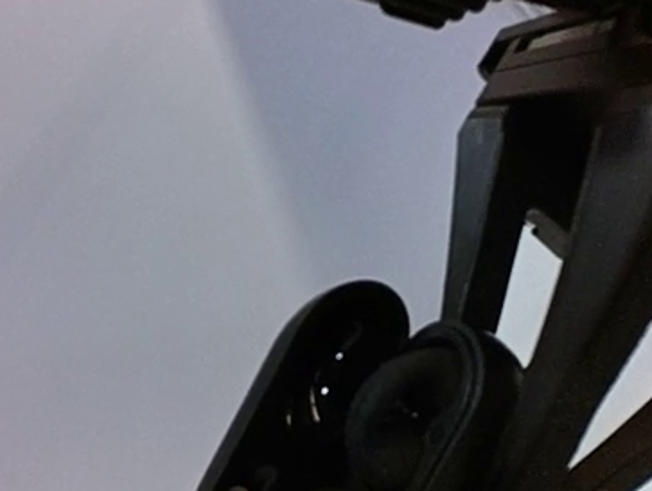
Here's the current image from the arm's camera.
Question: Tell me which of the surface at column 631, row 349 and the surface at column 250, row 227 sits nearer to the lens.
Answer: the surface at column 631, row 349

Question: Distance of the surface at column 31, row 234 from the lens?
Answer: 20.4 inches

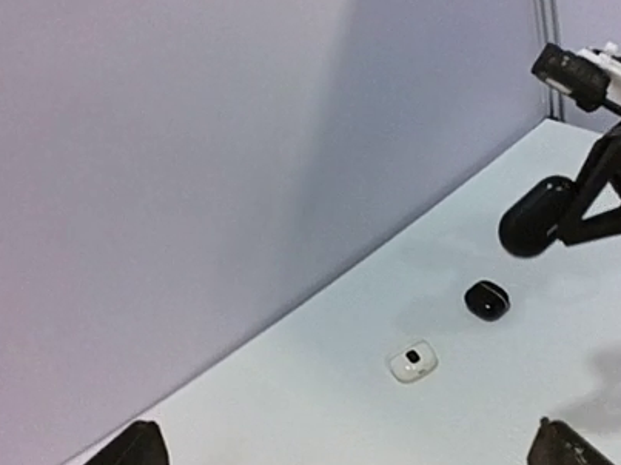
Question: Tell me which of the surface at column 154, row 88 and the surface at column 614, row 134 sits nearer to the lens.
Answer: the surface at column 614, row 134

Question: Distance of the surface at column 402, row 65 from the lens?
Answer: 27.3 inches

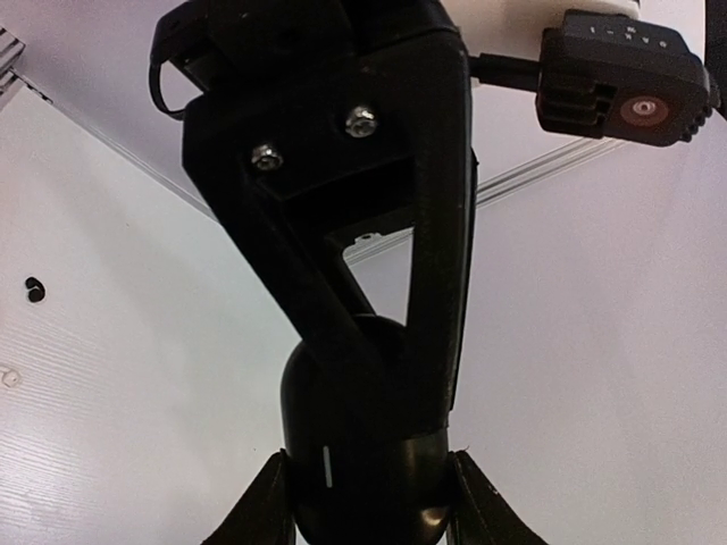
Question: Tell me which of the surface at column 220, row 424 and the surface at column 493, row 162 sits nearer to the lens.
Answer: the surface at column 220, row 424

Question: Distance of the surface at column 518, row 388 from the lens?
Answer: 21.4 inches

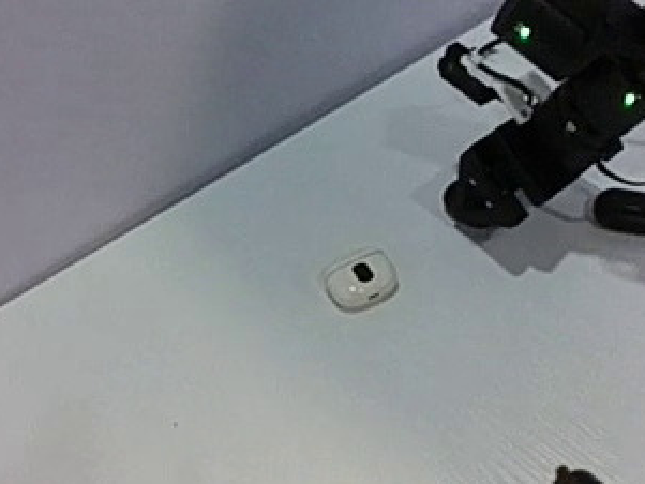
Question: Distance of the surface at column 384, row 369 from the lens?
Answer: 20.8 inches

